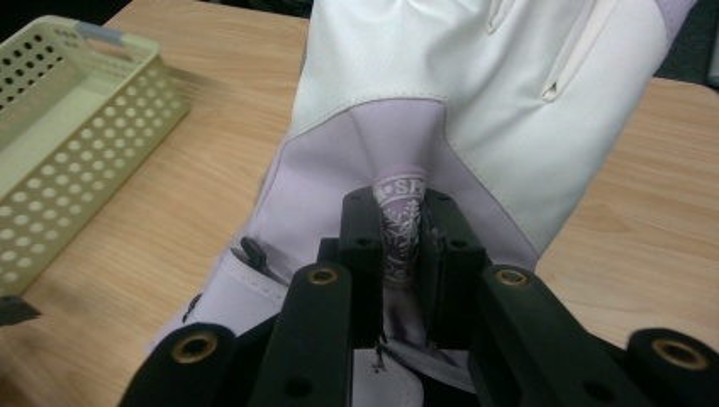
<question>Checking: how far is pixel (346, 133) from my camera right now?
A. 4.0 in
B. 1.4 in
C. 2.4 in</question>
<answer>A</answer>
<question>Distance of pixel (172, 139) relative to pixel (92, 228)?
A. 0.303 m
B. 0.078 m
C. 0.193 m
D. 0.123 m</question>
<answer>D</answer>
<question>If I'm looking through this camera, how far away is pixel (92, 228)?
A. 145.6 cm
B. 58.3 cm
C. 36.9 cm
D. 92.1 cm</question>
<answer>C</answer>
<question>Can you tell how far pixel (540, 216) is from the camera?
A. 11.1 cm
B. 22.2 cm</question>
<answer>A</answer>
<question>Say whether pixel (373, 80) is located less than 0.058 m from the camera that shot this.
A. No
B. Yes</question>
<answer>A</answer>
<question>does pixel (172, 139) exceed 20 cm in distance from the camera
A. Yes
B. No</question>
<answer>A</answer>
